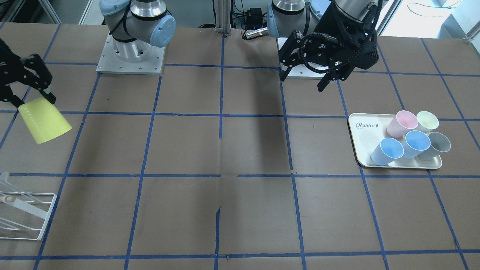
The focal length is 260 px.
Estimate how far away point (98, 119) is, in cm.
93.9
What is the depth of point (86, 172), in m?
0.833
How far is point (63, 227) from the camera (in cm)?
74.7
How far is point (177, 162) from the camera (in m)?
0.868
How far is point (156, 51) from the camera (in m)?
1.100
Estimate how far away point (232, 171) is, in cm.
86.4
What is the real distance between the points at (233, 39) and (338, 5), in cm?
80.8
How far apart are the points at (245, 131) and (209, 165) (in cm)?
18.3
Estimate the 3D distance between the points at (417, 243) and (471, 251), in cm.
16.1
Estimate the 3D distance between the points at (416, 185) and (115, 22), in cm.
116.5
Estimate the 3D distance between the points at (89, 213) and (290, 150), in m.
0.659
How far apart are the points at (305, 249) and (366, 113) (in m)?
0.561
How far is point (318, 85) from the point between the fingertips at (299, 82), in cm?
4.5
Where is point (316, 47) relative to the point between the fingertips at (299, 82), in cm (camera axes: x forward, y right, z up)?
-8.6, 1.3, 4.6
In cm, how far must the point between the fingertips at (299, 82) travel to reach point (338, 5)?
18.0
